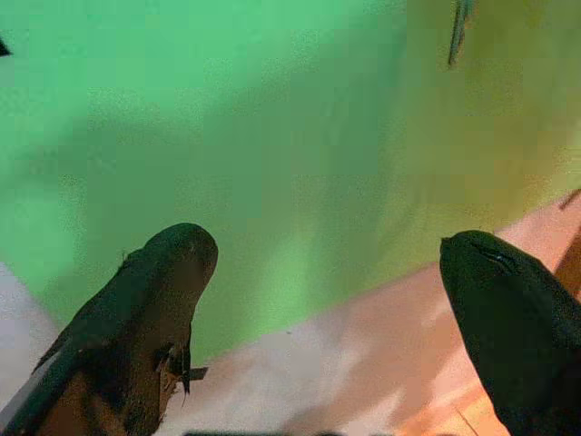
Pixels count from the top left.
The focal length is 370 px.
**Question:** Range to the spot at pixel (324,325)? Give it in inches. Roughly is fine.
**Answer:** 15 in

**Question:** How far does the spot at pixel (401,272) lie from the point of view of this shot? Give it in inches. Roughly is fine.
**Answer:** 15 in

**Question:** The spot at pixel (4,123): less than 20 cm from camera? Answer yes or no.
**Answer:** yes

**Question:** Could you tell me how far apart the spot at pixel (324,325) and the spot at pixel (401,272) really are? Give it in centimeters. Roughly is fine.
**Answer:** 9 cm

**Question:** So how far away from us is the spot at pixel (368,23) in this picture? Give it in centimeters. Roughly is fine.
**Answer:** 20 cm

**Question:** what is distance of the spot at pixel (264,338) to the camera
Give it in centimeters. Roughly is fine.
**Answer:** 34 cm

